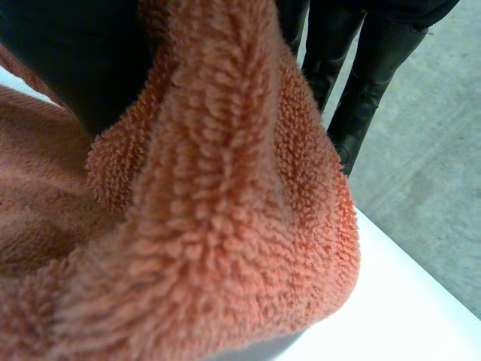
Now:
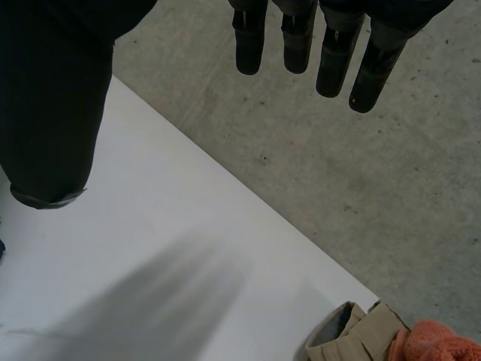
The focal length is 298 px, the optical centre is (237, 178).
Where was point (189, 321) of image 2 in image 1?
out of view
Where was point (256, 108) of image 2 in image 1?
out of view
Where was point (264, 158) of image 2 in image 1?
out of view
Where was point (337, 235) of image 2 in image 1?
out of view
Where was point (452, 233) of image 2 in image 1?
out of view
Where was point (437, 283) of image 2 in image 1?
out of view
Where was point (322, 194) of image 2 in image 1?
out of view
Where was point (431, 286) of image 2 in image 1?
out of view
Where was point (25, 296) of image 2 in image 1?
out of view
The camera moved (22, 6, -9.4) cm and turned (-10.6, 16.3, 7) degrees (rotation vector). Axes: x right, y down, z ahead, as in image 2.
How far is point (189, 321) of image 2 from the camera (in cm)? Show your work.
Match in image 1: out of view, so can't triangulate
Depth ≈ 27.5 cm
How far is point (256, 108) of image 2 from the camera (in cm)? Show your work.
Match in image 1: out of view, so can't triangulate
Depth ≈ 63.9 cm
